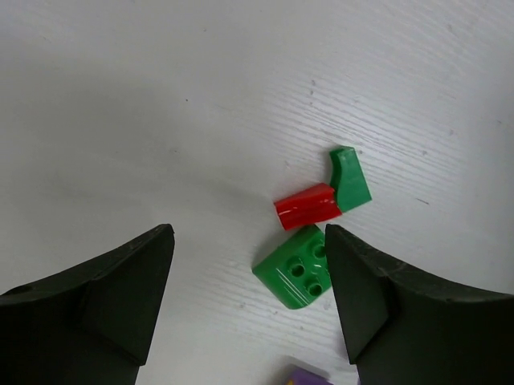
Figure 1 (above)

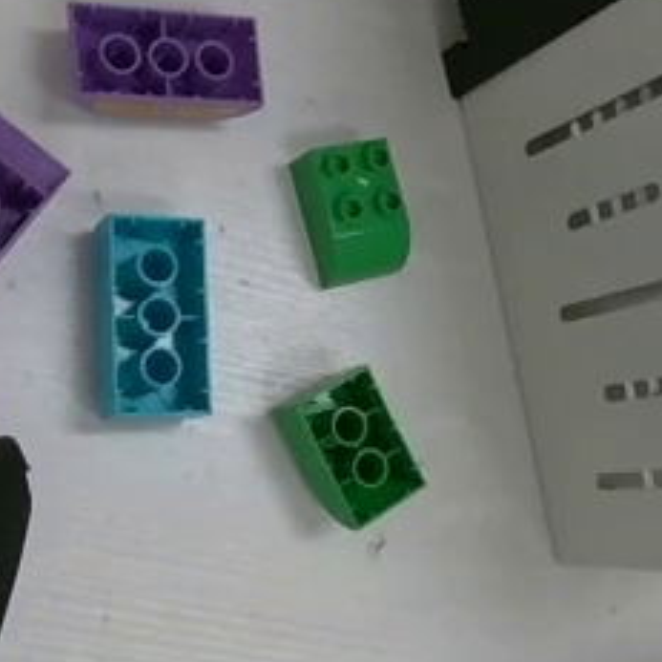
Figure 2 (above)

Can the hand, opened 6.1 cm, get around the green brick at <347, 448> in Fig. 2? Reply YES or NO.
YES
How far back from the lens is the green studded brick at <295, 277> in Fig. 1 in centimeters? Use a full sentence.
From where the picture was taken, the green studded brick at <295, 277> in Fig. 1 is about 17.0 cm away.
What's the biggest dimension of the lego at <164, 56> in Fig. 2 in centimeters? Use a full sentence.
The true length of the lego at <164, 56> in Fig. 2, not its pixel size, is 6.2 cm.
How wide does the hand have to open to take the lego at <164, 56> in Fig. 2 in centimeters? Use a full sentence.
The span of the lego at <164, 56> in Fig. 2 from edge to edge is 3.1 cm.
